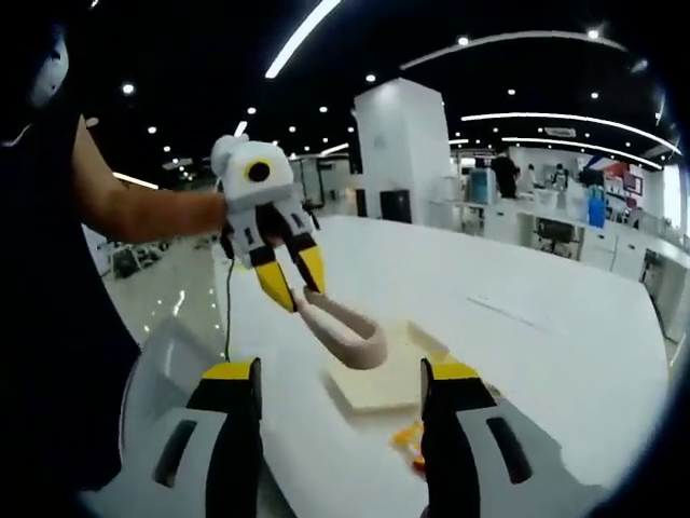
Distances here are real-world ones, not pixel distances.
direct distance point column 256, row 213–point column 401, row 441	34.8 cm
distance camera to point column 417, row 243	107.6 cm
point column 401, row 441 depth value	23.2 cm
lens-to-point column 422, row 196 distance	288.5 cm
